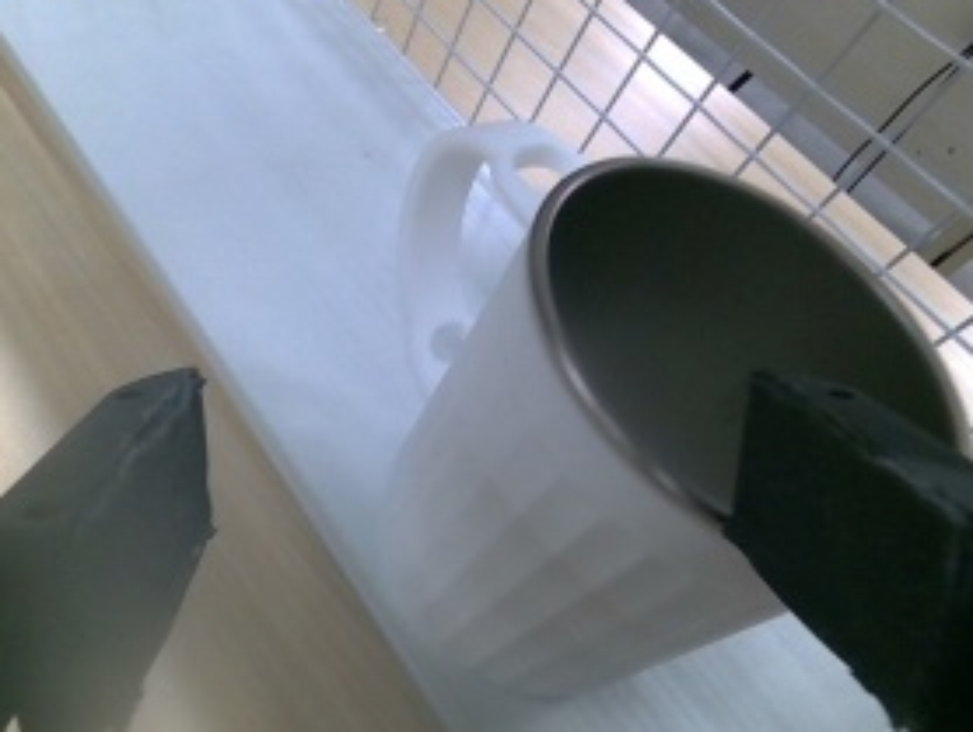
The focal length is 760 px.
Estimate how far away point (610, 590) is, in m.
0.13
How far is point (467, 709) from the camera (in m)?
0.18
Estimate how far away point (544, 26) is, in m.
0.41
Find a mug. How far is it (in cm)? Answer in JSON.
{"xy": [561, 569], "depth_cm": 13.4}
